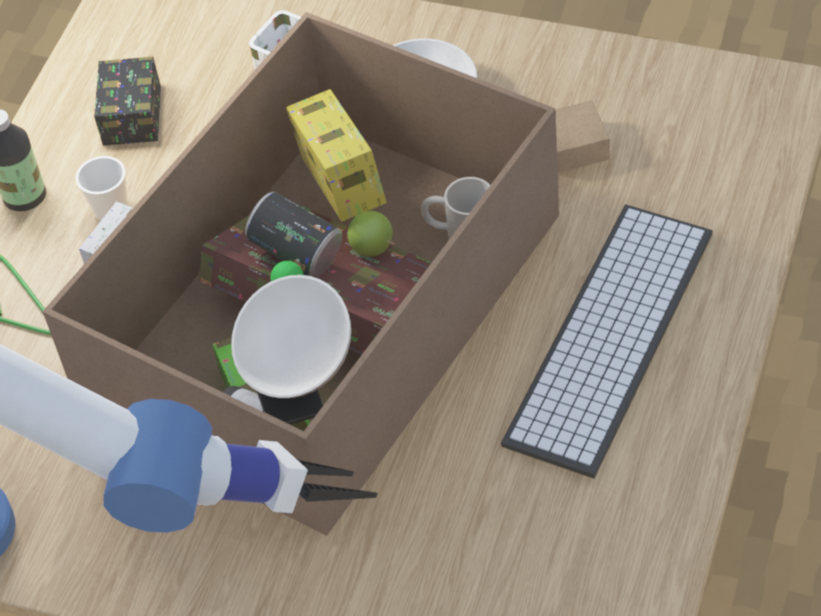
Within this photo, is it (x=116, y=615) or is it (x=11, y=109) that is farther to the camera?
(x=11, y=109)

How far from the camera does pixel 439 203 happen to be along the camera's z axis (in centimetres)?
275.7

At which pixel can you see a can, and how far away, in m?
(293,233), 2.612 m

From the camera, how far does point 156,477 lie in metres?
2.137

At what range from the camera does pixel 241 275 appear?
2.670 metres

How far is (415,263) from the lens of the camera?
2718mm

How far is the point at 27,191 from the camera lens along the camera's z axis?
2889 millimetres

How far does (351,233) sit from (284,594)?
502mm

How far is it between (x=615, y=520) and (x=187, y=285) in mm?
700

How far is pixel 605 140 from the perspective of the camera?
9.351 ft

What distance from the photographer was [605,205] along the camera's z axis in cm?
283.4

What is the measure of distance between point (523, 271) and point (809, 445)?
0.851m

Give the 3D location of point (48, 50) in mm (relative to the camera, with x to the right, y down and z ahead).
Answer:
(-744, -530, 4121)

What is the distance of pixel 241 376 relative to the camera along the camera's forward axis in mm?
2615

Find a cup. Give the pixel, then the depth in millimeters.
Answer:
(103, 184), 2898 millimeters

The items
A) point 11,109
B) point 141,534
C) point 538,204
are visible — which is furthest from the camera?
point 11,109

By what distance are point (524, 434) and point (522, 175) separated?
1.122ft

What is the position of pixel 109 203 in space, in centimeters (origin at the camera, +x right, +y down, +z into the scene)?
(-42.8, -14.9, 284.8)

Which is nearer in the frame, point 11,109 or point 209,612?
point 209,612
